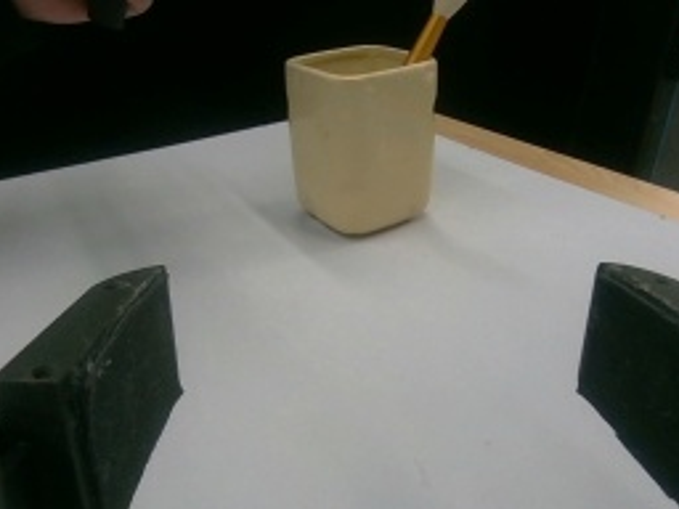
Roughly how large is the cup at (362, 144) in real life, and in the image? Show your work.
Real size ≈ 14.0 cm
Opposite edges: (362, 46), (362, 234)
Size in the image = 234 − 46 = 188 px
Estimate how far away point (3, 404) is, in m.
0.069
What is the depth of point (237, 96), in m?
0.747
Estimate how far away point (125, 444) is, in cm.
8.2
